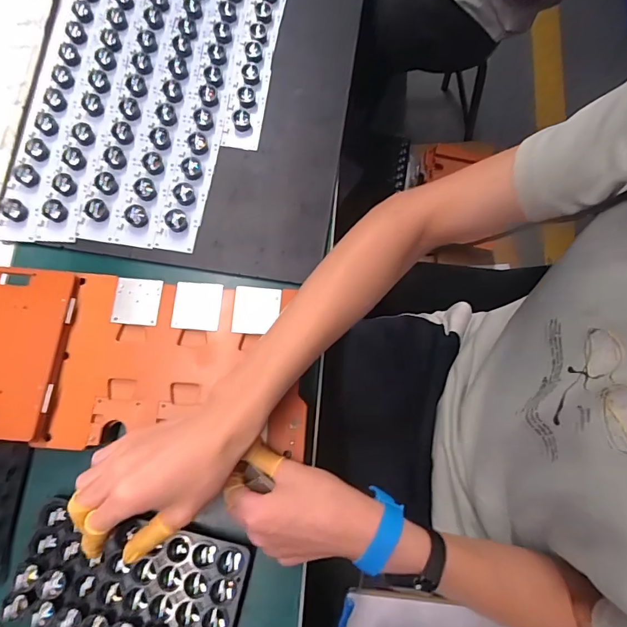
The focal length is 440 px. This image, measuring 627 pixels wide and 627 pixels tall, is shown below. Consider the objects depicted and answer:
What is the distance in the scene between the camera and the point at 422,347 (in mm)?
621

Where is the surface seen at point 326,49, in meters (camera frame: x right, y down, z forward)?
(0.017, -0.347, 0.580)

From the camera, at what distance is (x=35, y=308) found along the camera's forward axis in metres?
0.414

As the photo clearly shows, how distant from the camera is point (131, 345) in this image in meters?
0.428

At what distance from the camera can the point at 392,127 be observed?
1.233 m

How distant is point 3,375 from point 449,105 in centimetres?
150.8

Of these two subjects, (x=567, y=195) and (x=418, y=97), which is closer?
(x=567, y=195)

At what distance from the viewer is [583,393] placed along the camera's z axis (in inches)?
12.19

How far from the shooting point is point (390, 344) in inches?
24.59

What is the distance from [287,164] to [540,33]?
2.861 feet

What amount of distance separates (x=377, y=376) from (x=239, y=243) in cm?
26.9

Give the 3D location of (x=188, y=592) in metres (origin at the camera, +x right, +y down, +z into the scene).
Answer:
(-0.109, 0.244, 0.382)

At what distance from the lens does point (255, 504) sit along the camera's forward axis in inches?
14.19

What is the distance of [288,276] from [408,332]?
22.5 cm

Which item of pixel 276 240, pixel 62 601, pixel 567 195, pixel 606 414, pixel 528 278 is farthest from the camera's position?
pixel 528 278

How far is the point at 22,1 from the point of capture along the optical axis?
561 mm

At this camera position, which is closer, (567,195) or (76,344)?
(567,195)

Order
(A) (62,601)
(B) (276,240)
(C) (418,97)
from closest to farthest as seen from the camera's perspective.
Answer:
(A) (62,601), (B) (276,240), (C) (418,97)

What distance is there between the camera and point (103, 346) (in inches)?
16.76

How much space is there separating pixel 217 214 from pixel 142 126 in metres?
0.142

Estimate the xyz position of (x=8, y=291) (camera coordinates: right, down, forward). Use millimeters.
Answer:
(-291, -21, 417)

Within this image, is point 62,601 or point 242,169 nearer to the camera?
point 62,601

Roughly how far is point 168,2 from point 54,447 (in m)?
0.550
